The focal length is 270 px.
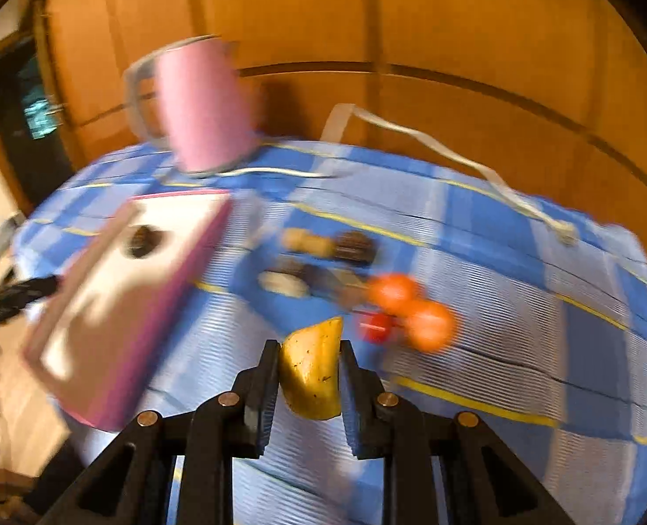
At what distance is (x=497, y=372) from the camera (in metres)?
0.181

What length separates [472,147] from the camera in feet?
1.260

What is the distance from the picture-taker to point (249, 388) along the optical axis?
0.274ft

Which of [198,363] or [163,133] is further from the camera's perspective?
[163,133]

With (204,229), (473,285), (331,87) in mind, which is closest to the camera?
(473,285)

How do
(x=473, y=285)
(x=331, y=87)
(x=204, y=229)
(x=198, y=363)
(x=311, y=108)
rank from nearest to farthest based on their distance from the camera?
(x=198, y=363), (x=473, y=285), (x=204, y=229), (x=331, y=87), (x=311, y=108)

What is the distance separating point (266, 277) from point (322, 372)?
0.140 metres

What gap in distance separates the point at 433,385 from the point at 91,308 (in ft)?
1.185

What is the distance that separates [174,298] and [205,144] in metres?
0.271

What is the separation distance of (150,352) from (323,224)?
9.00 inches

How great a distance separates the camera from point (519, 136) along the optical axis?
1.066ft

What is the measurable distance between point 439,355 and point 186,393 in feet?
0.669

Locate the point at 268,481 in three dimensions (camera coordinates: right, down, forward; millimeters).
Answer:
(-29, 125, 115)

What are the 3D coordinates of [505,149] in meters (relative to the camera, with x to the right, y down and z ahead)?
(0.312, -0.195, 0.354)

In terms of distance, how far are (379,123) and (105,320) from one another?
0.444m

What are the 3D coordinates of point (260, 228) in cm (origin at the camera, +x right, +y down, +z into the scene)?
(-7.2, -4.0, 30.3)

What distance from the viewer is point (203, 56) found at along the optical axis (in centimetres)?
28.7

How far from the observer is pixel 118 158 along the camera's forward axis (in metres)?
0.635

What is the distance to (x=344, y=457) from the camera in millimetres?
144

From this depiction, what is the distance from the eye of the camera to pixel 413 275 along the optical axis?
0.846ft

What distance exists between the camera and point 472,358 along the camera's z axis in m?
0.194

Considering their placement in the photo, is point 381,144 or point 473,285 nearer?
point 473,285

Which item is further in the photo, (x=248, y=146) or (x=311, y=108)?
(x=311, y=108)
